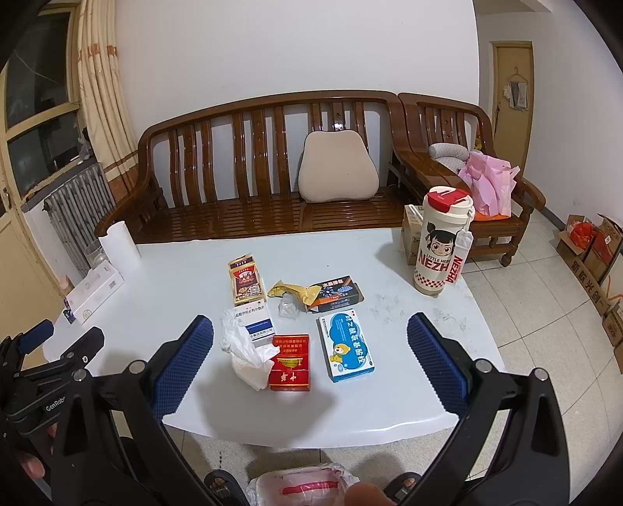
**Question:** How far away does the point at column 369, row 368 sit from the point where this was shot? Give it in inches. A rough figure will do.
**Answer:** 12

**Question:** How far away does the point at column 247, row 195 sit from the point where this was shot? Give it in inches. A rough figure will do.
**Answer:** 54

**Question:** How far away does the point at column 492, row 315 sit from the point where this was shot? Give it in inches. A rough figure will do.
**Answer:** 35

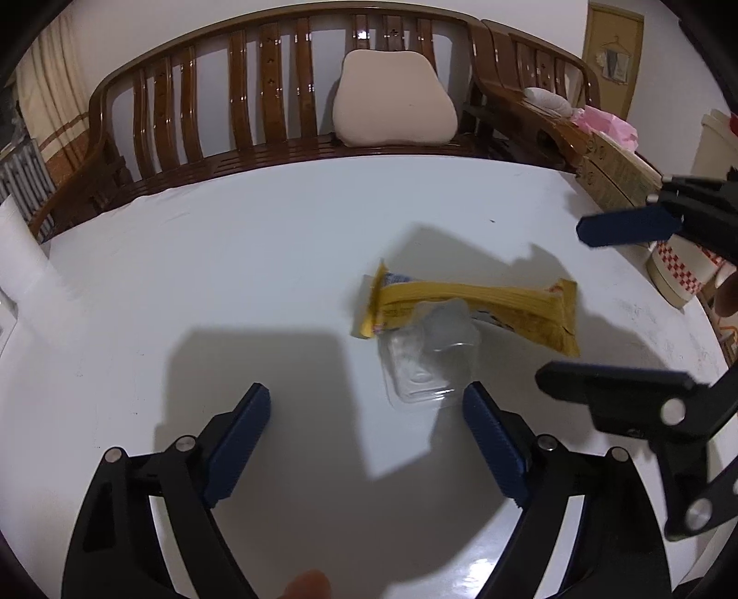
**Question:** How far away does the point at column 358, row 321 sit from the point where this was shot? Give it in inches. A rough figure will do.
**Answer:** 6

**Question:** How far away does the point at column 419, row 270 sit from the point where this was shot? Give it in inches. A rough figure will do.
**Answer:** 7

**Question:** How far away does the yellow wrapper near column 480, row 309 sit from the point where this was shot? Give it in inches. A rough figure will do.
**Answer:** 4

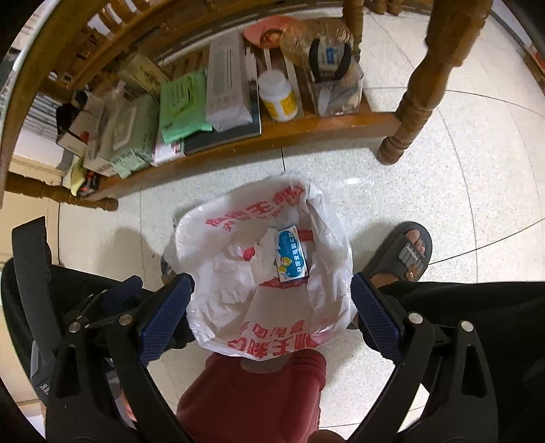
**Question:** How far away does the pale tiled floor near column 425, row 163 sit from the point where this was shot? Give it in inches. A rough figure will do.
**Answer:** 16

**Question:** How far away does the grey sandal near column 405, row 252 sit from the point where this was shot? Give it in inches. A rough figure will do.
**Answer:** 13

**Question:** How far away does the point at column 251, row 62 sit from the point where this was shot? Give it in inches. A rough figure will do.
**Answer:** 13

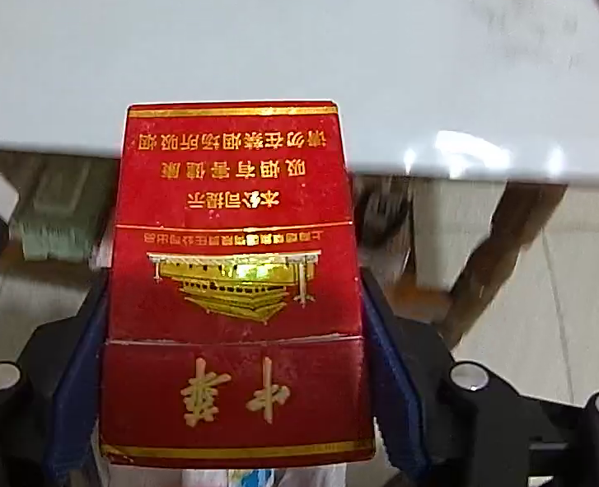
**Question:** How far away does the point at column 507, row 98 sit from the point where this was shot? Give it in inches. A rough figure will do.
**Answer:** 13

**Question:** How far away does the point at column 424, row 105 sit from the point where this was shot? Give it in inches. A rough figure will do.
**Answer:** 13

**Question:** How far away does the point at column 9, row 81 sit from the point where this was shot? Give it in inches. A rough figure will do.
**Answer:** 14

